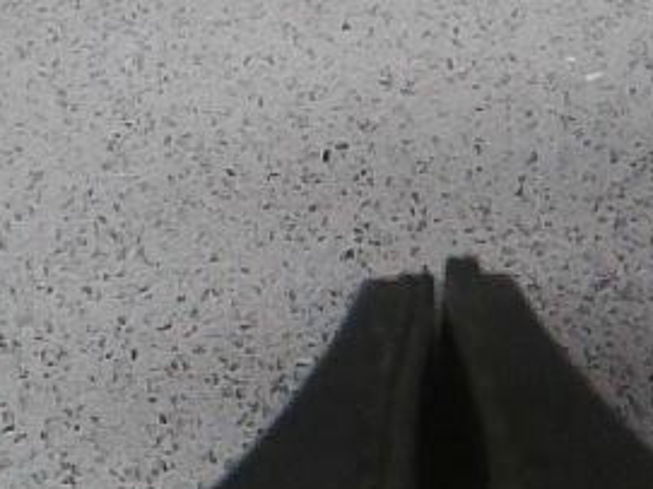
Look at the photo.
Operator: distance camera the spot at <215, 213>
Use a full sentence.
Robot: The depth at the spot at <215, 213> is 334 mm.
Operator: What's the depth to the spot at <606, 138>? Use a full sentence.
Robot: The estimated depth of the spot at <606, 138> from the camera is 311 mm.
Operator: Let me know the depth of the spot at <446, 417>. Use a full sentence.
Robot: From the viewpoint of this photo, the spot at <446, 417> is 110 mm away.
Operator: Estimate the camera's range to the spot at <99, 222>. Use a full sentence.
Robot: From the lens, the spot at <99, 222> is about 342 mm away.
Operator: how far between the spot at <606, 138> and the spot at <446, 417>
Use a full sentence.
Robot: From the spot at <606, 138> to the spot at <446, 417> it is 215 mm.
